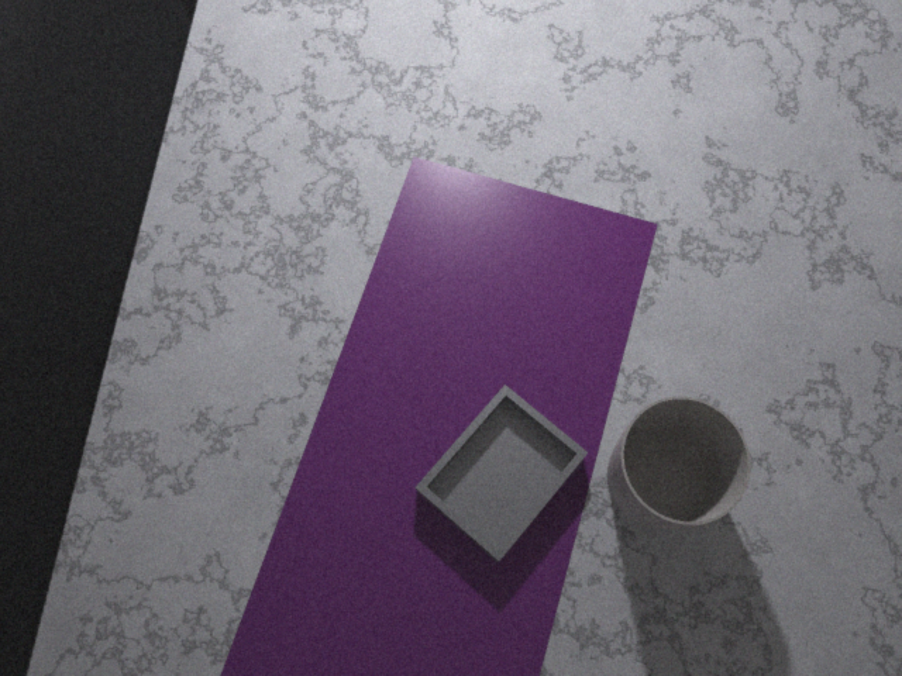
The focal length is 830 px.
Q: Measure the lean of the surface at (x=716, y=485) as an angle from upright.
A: Approximately 5°
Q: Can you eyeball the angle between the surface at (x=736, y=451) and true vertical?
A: Approximately 2°
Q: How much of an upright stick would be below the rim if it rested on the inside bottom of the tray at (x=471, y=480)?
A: Approximately 21 mm
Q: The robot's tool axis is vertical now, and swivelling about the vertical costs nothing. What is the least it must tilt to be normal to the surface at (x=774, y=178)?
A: Approximately 0°
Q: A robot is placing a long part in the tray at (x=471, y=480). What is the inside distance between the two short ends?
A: Approximately 114 mm
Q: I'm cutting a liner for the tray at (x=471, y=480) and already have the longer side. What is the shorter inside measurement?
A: Approximately 85 mm
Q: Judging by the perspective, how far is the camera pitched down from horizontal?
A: Approximately 72°
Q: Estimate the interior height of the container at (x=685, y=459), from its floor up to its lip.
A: Approximately 97 mm
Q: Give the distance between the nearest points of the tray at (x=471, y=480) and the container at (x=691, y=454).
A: Approximately 21 mm
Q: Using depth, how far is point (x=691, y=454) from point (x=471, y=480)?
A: Approximately 211 mm
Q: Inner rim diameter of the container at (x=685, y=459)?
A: Approximately 103 mm
